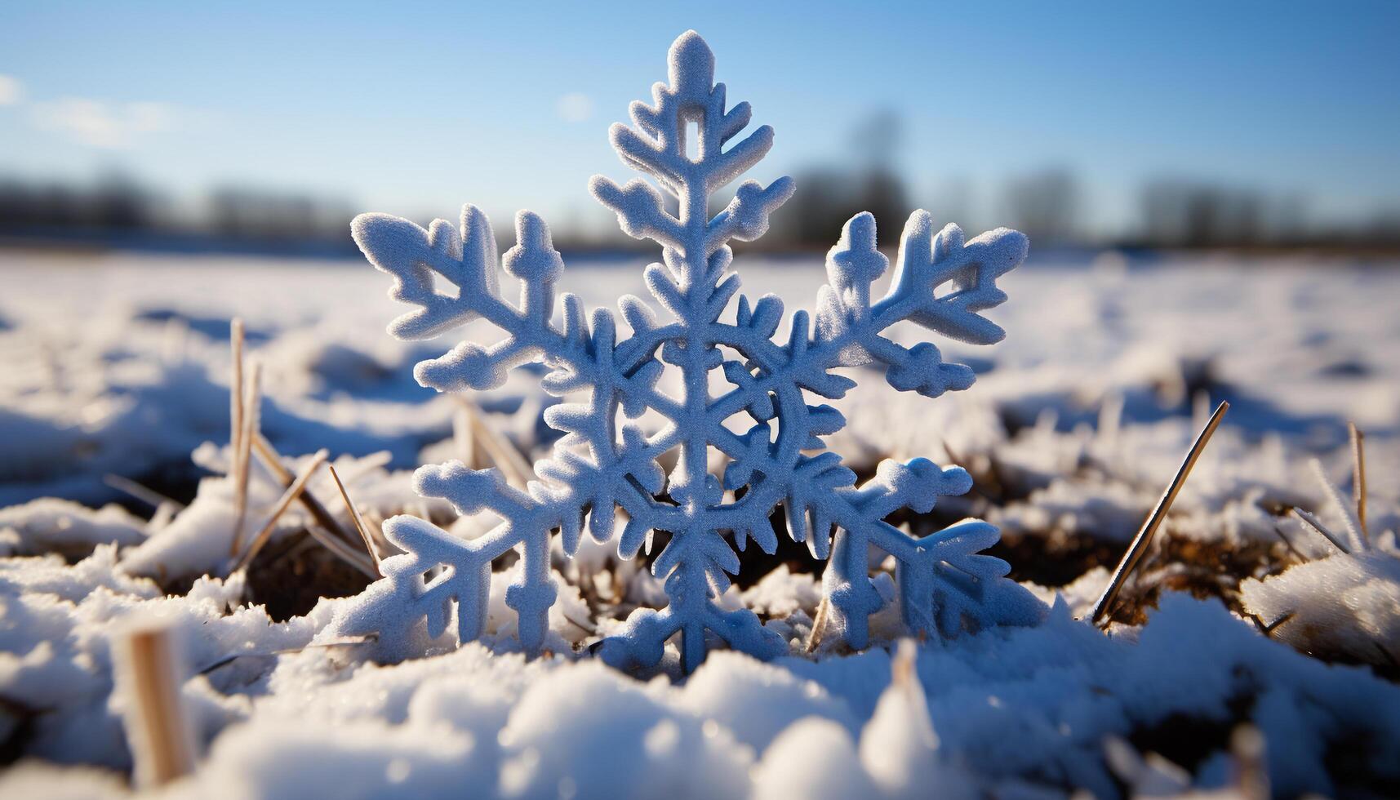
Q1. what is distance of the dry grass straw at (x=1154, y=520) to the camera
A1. approximately 17.4 cm

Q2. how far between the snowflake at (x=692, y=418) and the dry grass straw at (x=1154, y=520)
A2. approximately 9.8 cm

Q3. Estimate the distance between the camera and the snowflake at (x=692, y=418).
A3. approximately 16.7 cm

